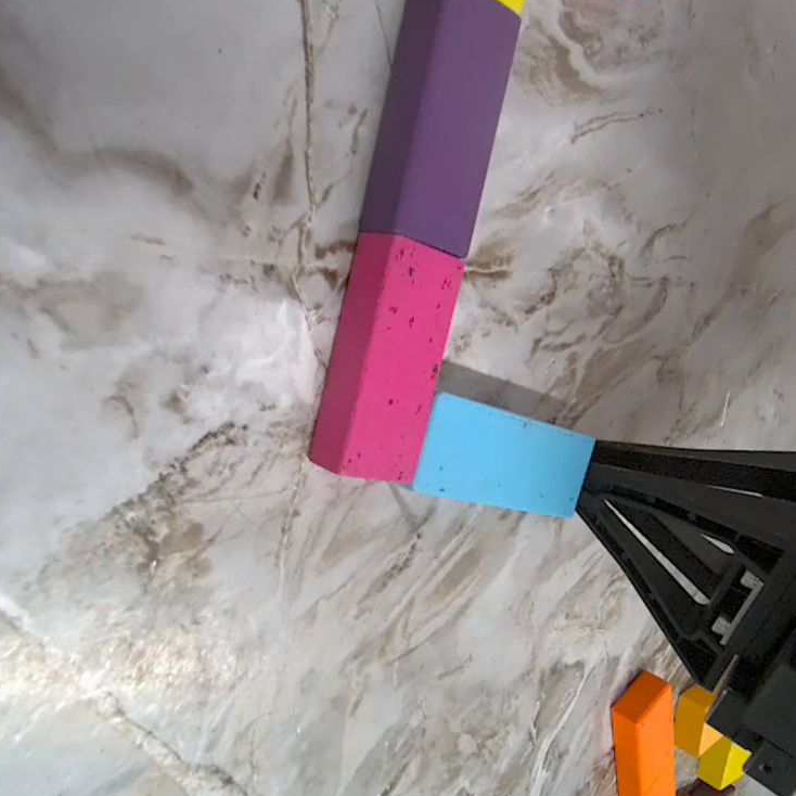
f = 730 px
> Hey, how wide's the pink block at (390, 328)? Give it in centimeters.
3.1 cm
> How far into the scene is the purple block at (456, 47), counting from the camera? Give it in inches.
7.2 in
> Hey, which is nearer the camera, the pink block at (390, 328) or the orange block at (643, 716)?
the pink block
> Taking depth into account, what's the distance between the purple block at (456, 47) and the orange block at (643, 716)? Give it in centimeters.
28.7 cm
